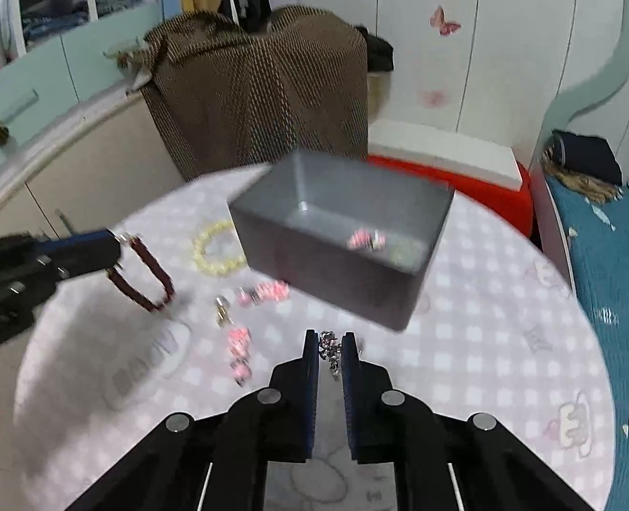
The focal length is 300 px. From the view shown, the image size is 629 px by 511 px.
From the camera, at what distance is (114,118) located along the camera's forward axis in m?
0.61

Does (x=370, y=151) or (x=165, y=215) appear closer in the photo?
(x=165, y=215)

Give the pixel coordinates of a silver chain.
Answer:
[330, 350]

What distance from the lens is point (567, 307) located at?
190 millimetres

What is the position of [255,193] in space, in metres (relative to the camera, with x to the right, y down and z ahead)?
(-0.047, -0.049, 0.227)

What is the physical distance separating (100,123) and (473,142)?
4.337ft

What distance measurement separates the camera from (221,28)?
770 millimetres

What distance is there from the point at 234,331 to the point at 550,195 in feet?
3.59

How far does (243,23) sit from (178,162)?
625 mm

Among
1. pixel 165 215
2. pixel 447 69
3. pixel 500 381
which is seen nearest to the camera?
pixel 500 381

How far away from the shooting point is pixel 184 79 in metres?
0.62

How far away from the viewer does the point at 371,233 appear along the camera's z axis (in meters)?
0.26

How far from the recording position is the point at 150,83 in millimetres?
662

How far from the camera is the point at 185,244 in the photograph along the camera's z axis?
28.0 cm

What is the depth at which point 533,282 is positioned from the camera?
0.21 meters

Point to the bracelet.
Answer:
[144, 273]

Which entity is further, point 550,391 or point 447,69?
point 447,69

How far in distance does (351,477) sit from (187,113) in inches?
33.86

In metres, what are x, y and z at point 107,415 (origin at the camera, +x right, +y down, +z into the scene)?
(-0.161, 0.119, 0.161)
